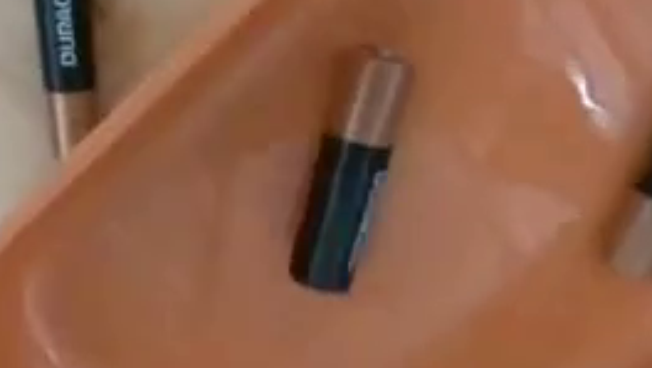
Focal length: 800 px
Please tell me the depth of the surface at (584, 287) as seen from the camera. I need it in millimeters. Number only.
176
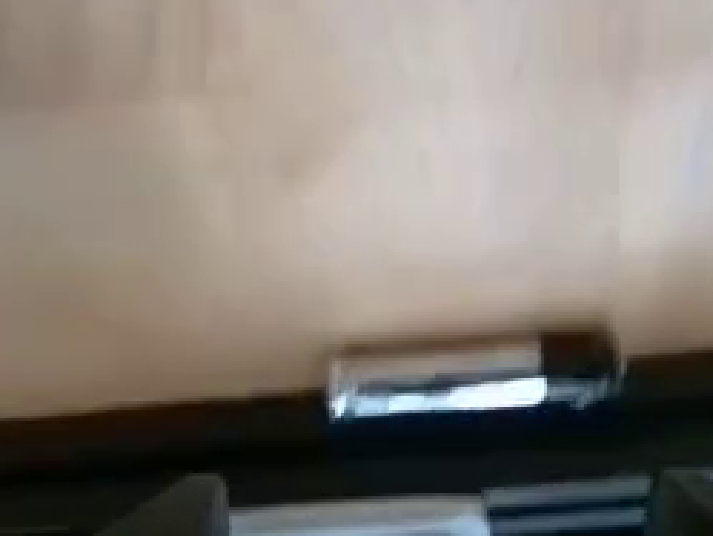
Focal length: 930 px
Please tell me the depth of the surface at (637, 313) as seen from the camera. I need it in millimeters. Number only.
133
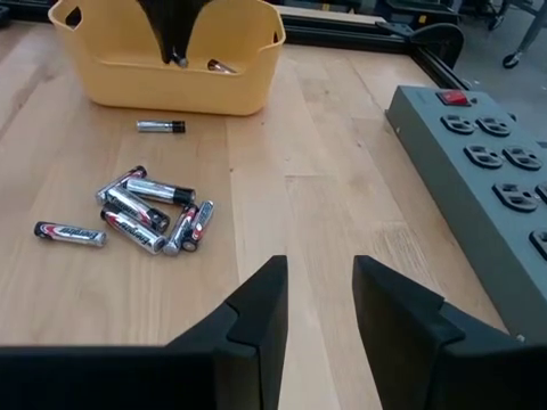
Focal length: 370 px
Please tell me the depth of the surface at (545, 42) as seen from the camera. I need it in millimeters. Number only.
3603
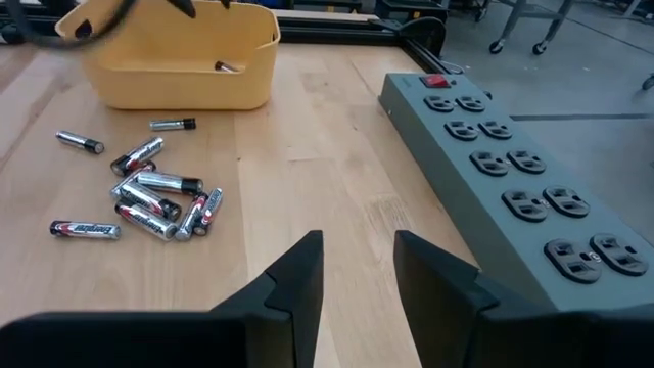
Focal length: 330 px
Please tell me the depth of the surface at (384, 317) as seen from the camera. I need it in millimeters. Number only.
214
